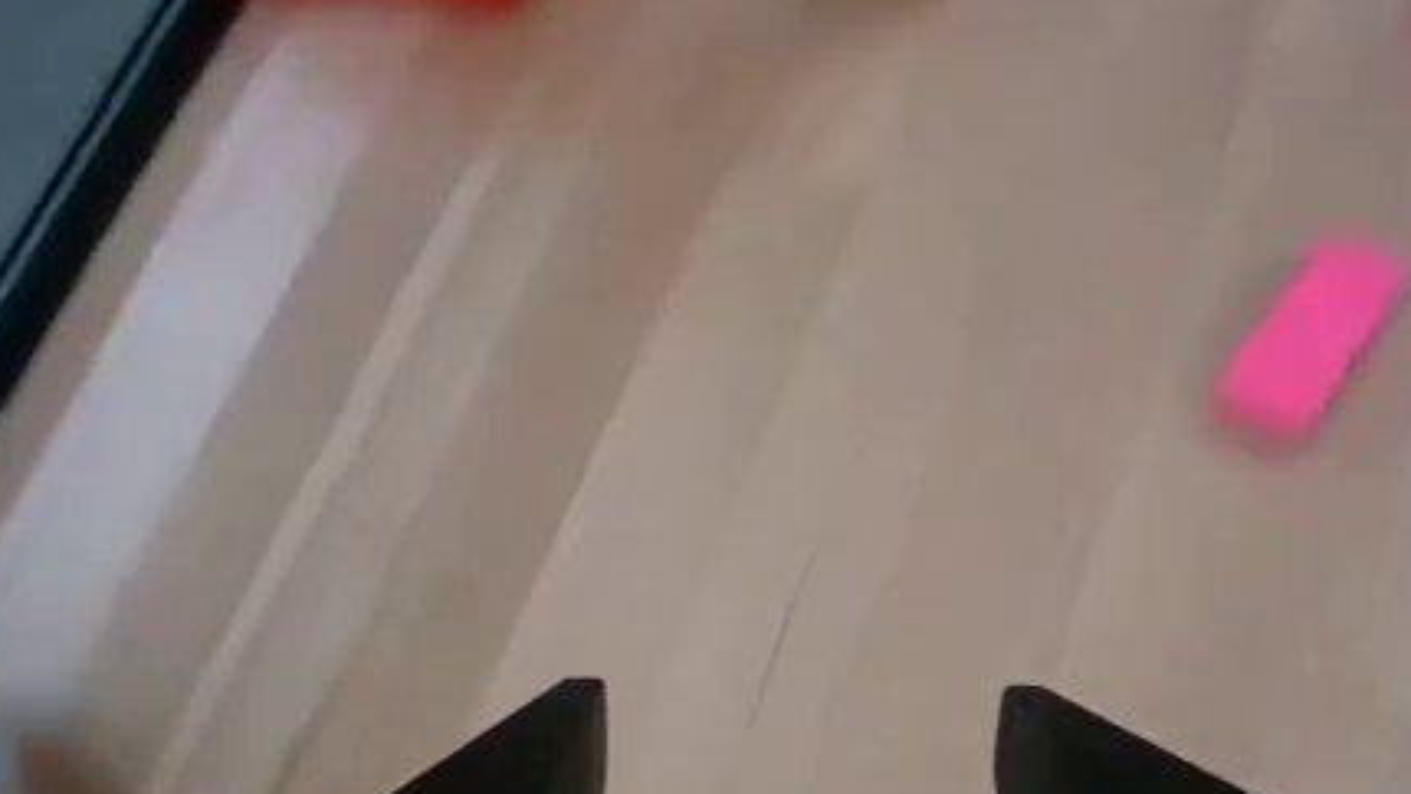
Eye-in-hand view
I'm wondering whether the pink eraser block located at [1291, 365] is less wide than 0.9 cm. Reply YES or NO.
NO.
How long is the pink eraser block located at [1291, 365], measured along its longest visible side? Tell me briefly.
It measures roughly 5.3 cm.
